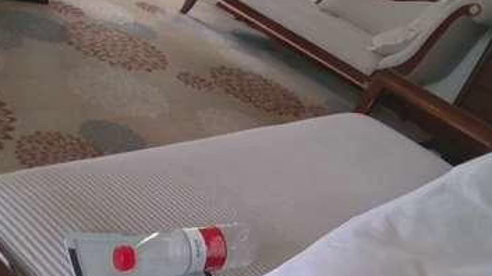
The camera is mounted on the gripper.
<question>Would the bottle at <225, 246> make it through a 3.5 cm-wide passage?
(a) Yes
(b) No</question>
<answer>(b)</answer>
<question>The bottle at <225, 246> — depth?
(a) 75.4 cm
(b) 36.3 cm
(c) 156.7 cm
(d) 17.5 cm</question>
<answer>(a)</answer>
